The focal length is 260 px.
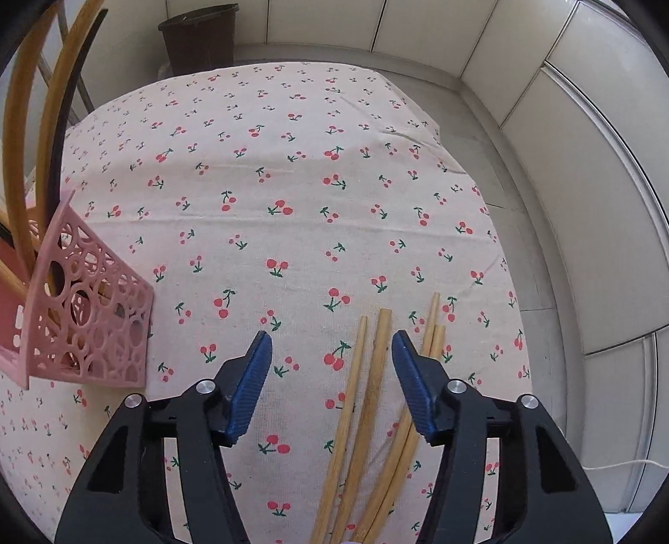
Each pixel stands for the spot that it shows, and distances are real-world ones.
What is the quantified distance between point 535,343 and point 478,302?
48.4cm

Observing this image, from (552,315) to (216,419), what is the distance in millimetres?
751

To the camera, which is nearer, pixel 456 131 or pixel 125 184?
pixel 125 184

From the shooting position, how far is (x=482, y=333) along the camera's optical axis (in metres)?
0.166

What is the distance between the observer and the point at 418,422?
74 millimetres

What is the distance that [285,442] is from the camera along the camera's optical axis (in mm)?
123

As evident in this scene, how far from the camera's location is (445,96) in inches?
33.00

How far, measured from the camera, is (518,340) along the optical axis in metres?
0.168

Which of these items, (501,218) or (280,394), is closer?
(280,394)

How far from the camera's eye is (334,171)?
194 millimetres

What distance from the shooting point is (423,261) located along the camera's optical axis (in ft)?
0.597

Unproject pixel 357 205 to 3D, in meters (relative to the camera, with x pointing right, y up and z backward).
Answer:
(0.017, 0.050, -0.190)

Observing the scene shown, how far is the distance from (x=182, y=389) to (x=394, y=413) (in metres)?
0.129

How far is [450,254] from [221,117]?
0.803 ft

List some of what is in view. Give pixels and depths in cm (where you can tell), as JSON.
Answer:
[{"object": "pink perforated holder", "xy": [93, 318]}, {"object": "cherry-print tablecloth", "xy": [271, 166], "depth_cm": 18.7}]

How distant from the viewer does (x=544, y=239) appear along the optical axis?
0.554 meters

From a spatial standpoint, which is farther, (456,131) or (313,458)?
(456,131)

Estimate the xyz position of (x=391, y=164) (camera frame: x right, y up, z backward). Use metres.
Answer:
(0.050, 0.095, -0.212)
